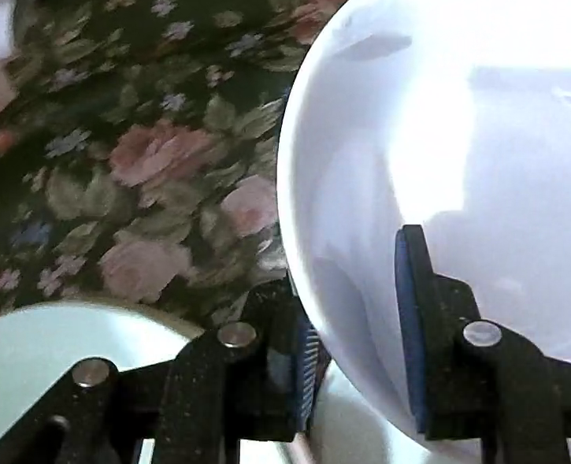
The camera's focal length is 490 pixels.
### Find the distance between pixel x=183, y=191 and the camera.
268mm

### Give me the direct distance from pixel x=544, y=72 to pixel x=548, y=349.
89mm

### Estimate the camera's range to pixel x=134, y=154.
275mm

